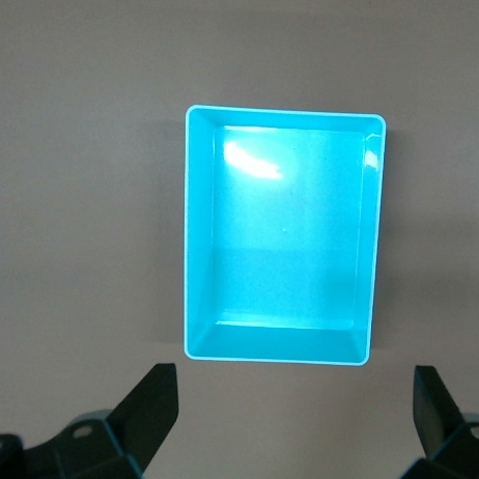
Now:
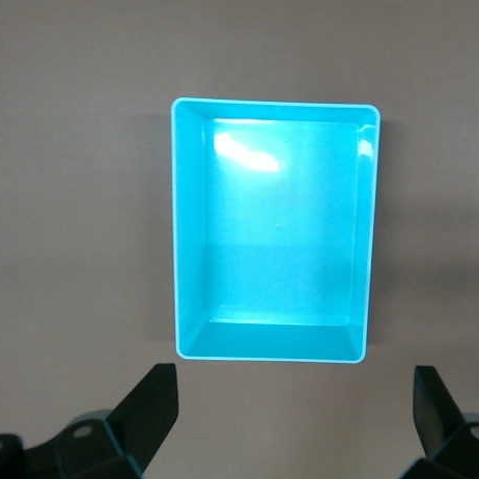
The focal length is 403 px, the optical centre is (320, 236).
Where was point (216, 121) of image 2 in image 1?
[226, 129]
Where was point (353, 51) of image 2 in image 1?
[360, 63]
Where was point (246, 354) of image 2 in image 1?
[252, 355]
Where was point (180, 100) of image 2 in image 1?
[194, 107]
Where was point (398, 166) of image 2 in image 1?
[402, 174]
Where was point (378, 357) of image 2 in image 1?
[382, 360]
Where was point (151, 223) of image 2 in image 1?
[161, 226]
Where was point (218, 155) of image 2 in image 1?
[227, 161]
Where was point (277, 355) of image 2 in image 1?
[282, 357]
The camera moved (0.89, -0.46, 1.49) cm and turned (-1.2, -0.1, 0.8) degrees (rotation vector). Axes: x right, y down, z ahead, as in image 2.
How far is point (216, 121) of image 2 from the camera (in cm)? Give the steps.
In image 1: (226, 129)
Lens distortion: small
Without the rotation = (226, 129) rotated by (1.2, 0.1, -0.8) degrees = (225, 121)
Parallax in x = 225 - 216 = 9 px, too small to triangulate
Depth by eye ≈ 56.2 cm
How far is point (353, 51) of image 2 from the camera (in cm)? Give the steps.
In image 1: (360, 63)
Lens distortion: small
Without the rotation = (360, 63) rotated by (1.2, 0.1, -0.8) degrees = (359, 52)
Parallax in x = 359 - 353 = 6 px, too small to triangulate
Depth by eye ≈ 55.1 cm
